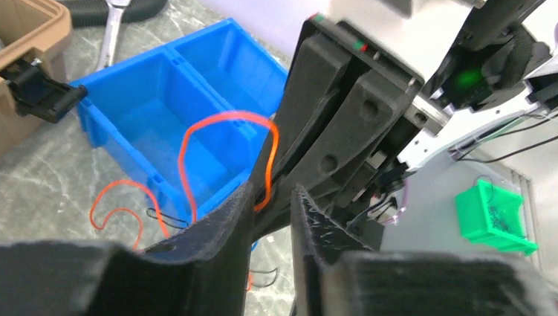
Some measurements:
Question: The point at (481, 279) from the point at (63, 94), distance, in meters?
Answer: Approximately 0.443 m

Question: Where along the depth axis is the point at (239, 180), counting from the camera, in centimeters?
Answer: Approximately 50.1 cm

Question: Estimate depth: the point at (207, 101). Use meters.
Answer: Approximately 0.484 m

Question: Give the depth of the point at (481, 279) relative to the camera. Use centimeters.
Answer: Approximately 3.2 cm

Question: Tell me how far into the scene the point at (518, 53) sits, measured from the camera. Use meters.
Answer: Approximately 0.218 m

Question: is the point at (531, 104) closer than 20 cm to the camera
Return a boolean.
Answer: False

